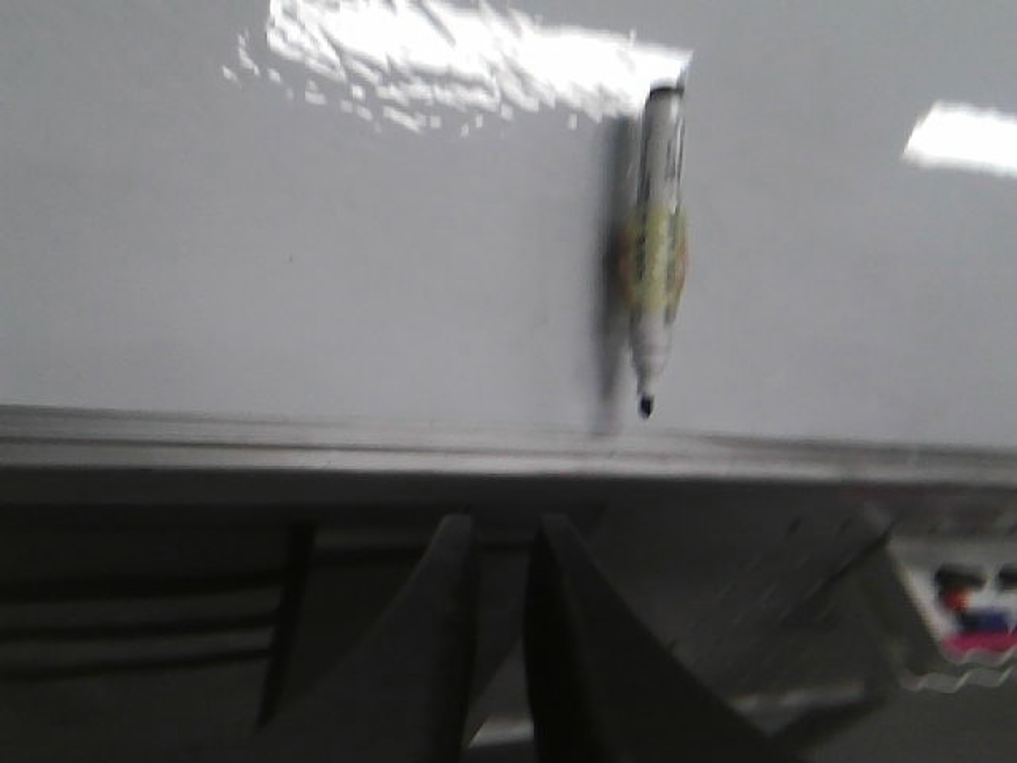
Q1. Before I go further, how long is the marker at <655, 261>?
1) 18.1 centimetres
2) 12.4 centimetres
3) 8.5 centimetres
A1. 2) 12.4 centimetres

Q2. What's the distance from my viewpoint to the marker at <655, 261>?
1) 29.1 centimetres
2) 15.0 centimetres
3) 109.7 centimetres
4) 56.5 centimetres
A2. 1) 29.1 centimetres

